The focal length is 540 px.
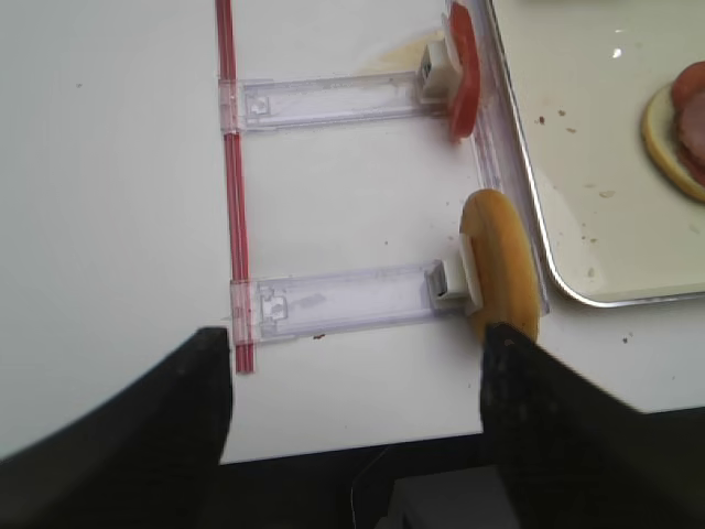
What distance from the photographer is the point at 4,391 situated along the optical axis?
0.310 m

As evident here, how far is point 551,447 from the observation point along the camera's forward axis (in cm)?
8.4

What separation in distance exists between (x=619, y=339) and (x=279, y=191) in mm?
230

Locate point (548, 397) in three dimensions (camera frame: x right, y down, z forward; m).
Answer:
(0.031, 0.025, 0.085)

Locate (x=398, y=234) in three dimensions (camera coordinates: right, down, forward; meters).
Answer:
(0.028, -0.003, 0.344)

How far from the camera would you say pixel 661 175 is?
359 mm

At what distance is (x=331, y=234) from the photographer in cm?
34.3

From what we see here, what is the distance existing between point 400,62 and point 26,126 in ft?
0.832

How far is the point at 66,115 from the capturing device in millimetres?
361

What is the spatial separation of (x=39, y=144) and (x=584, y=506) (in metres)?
0.379

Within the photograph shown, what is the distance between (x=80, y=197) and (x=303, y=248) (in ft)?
0.475

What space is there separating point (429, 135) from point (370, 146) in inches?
1.59

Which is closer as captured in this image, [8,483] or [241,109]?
[8,483]

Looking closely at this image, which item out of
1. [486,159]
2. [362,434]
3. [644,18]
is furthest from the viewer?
[644,18]

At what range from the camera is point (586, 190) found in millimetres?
355

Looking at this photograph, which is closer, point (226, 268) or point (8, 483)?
point (8, 483)

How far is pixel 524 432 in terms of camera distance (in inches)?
3.76

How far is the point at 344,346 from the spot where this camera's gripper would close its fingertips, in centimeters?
20.5

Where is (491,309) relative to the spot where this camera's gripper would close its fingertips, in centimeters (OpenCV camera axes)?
(6.8, 0.7, 14.9)

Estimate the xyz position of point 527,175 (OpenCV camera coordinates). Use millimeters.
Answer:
(109, -40, 341)

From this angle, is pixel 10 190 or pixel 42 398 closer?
pixel 42 398

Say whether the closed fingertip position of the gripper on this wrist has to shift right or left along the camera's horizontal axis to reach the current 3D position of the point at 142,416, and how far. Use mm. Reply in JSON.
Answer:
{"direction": "left", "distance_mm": 32}

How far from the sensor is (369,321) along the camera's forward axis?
327 mm

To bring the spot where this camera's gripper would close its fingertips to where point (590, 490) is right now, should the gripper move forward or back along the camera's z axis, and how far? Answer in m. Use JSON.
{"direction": "back", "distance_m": 0.051}

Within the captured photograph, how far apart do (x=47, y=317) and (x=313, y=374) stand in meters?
0.161

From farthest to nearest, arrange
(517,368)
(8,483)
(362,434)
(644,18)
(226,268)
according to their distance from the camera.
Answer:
(644,18), (226,268), (362,434), (517,368), (8,483)

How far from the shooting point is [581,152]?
363mm
